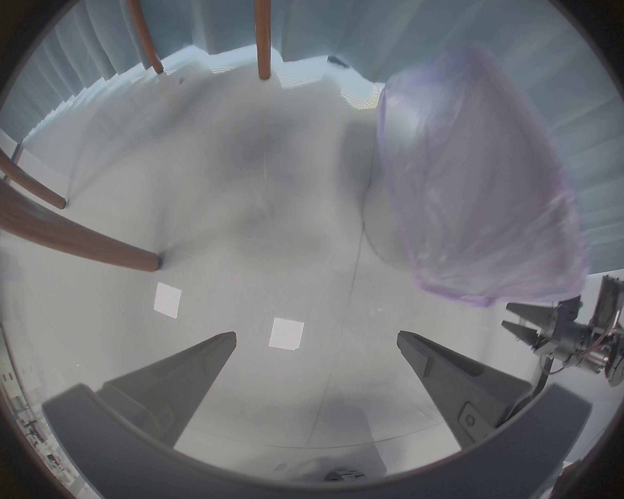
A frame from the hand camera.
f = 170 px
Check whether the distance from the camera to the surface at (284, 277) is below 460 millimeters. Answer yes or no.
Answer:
Yes
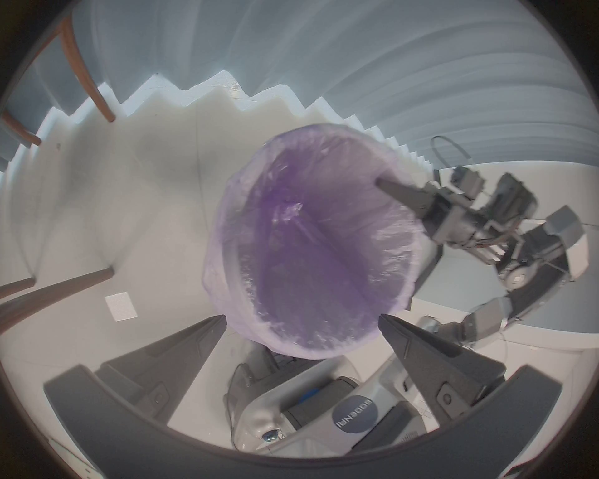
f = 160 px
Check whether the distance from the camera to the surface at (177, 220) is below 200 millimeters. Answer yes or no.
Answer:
No
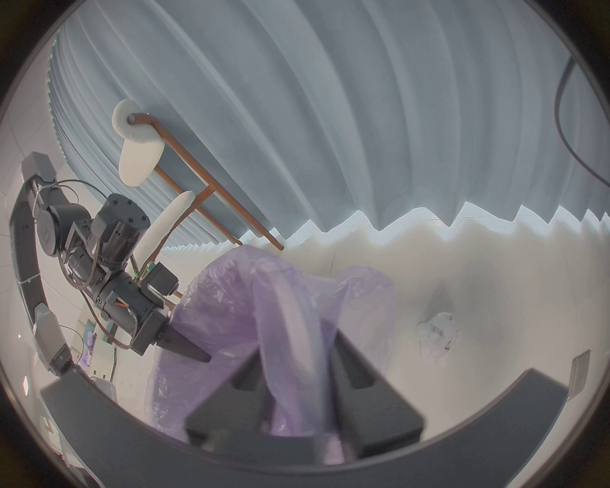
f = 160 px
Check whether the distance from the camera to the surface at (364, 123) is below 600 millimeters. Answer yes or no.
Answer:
Yes
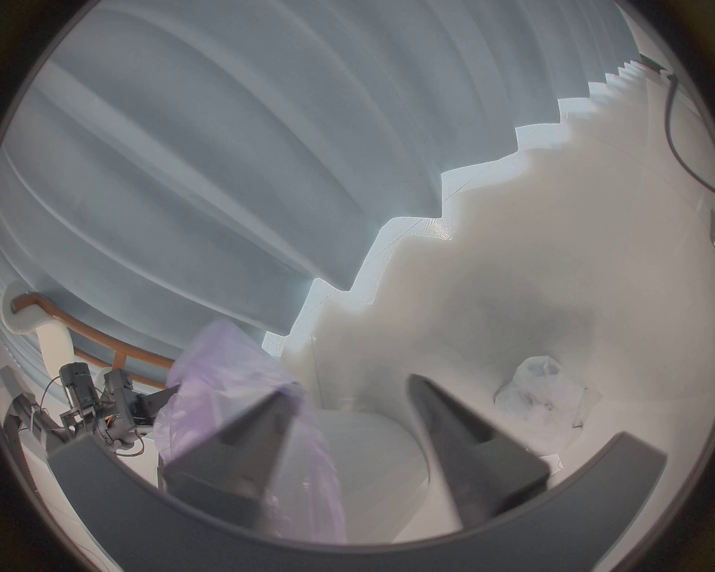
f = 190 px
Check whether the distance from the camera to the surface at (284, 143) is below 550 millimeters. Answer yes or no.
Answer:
Yes
